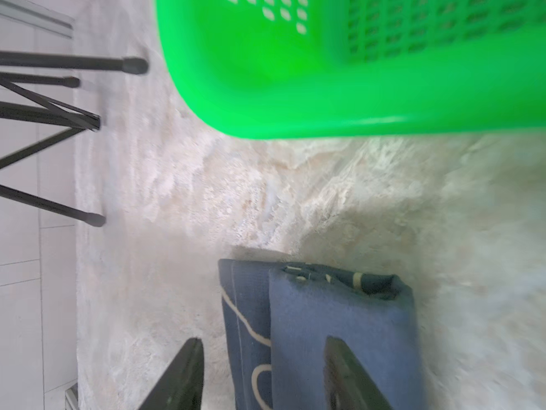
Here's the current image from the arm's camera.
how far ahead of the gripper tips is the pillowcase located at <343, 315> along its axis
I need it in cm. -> ~4 cm
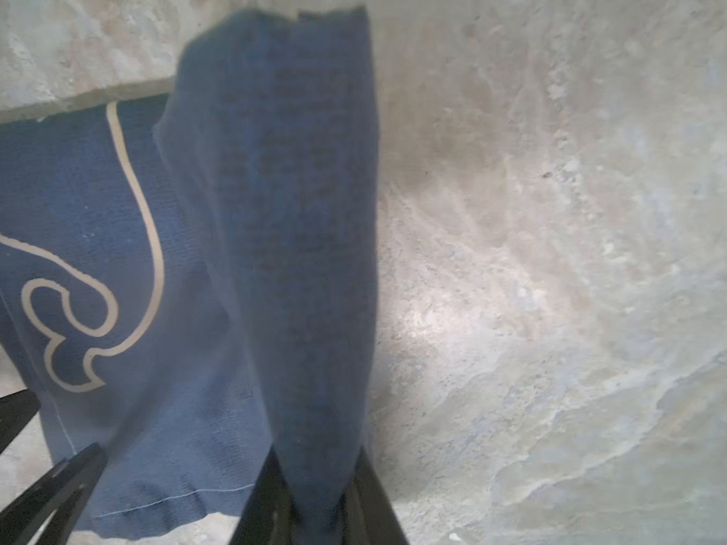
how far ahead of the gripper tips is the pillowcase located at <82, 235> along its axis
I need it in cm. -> ~10 cm
